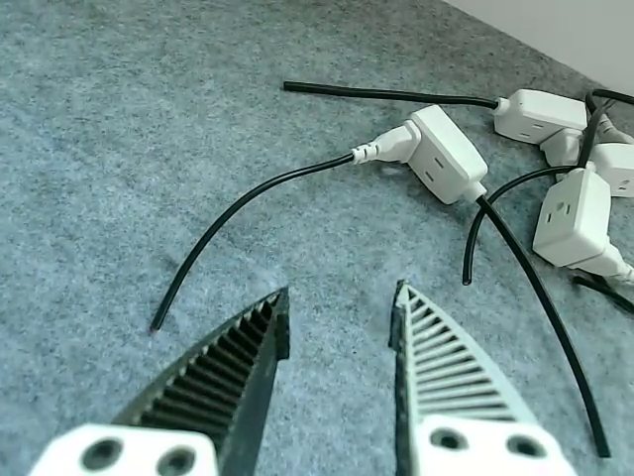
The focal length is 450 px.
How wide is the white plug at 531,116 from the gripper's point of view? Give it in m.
0.031
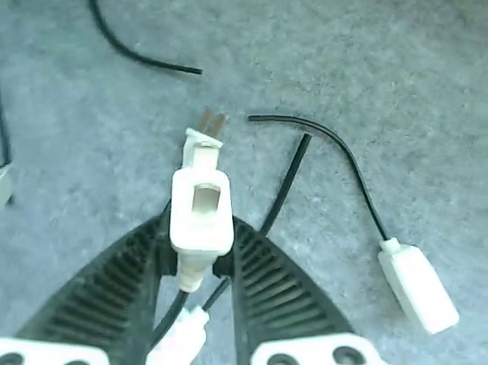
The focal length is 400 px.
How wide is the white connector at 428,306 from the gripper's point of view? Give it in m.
0.028
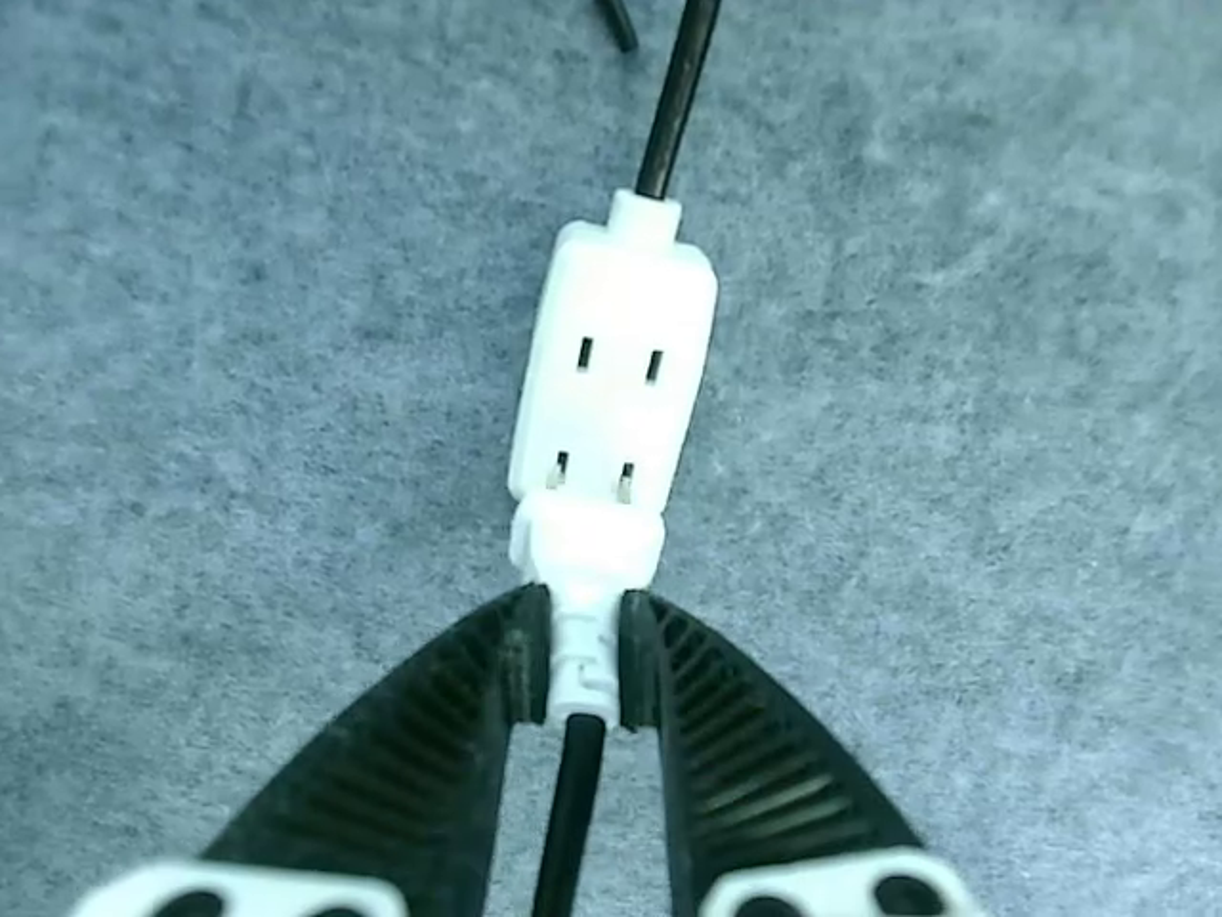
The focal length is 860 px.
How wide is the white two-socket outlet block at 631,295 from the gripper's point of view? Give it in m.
0.028
